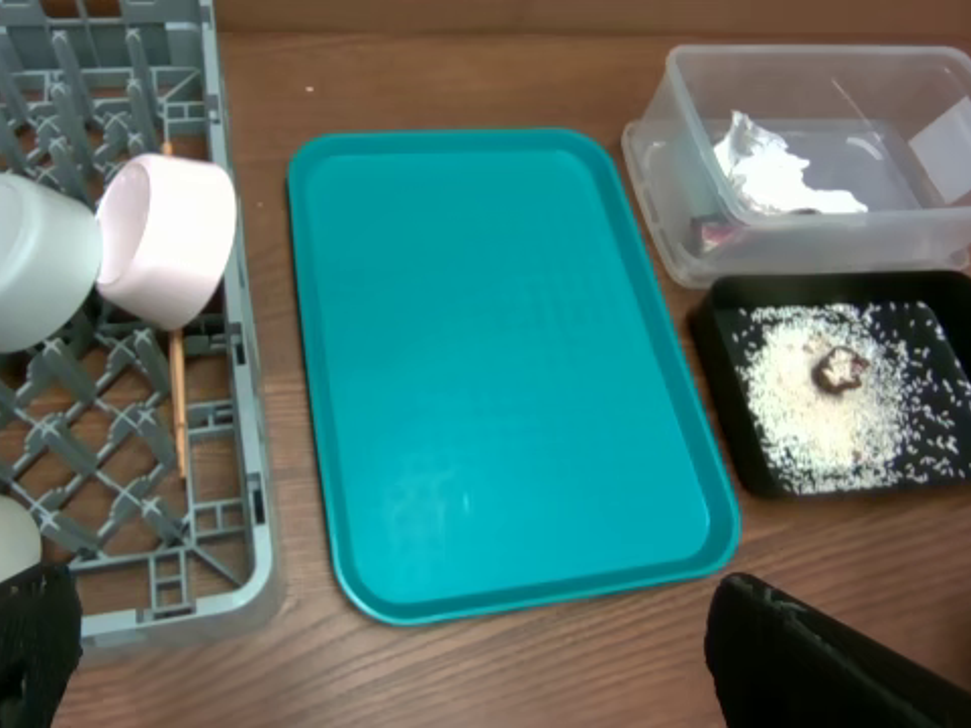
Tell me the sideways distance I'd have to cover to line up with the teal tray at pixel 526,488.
Seen from the wrist camera, the teal tray at pixel 526,488 is offset from the fingertips by 9.6 cm right.
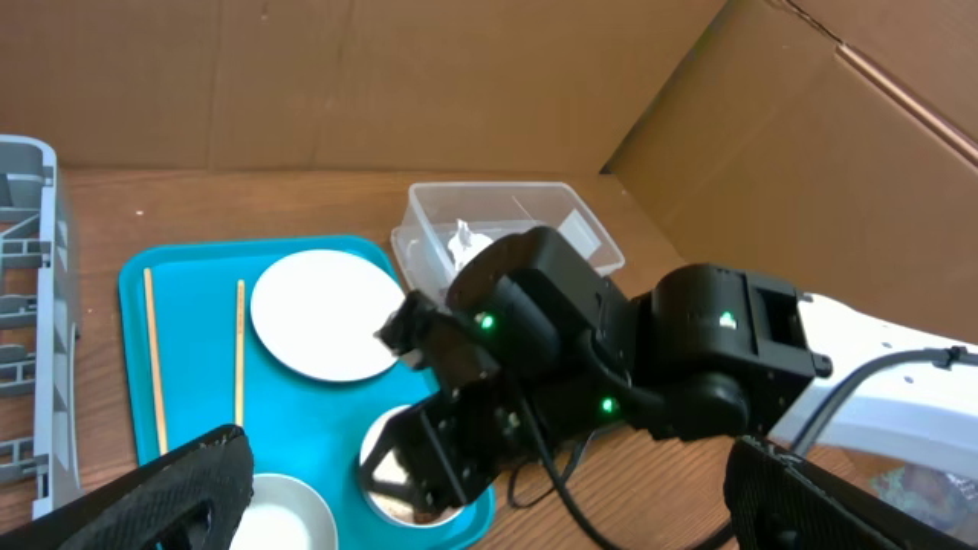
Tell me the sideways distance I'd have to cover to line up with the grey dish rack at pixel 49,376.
Seen from the wrist camera, the grey dish rack at pixel 49,376 is offset from the fingertips by 31.4 cm left.
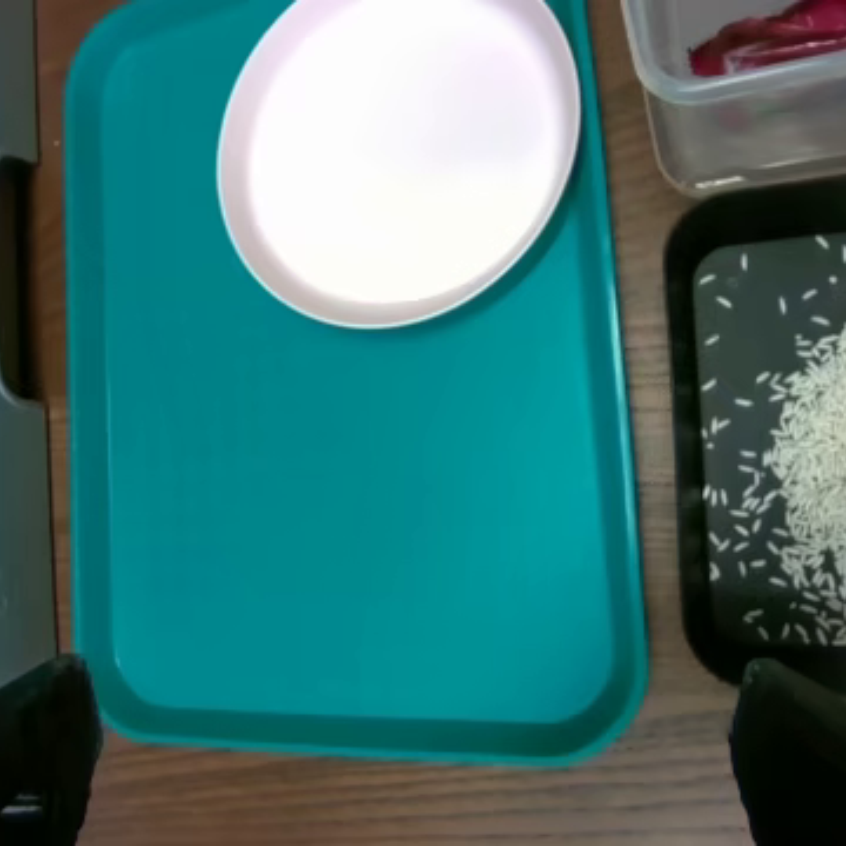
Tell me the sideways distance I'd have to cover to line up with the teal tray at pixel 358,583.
Seen from the wrist camera, the teal tray at pixel 358,583 is offset from the fingertips by 2.8 cm left.
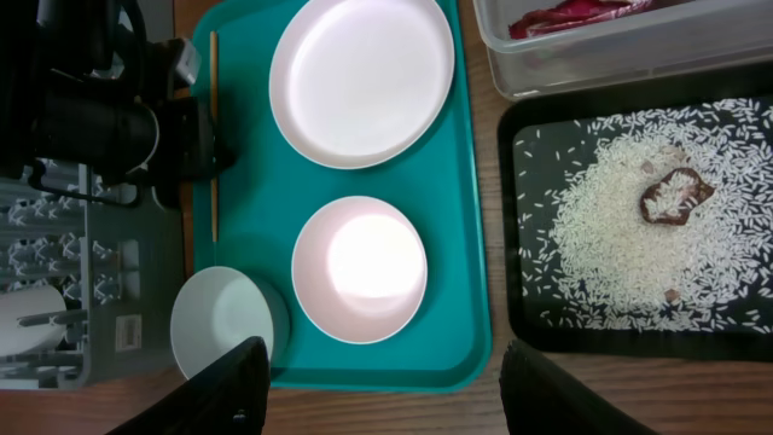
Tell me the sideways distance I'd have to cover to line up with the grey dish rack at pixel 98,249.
Seen from the wrist camera, the grey dish rack at pixel 98,249 is offset from the fingertips by 26.7 cm left.
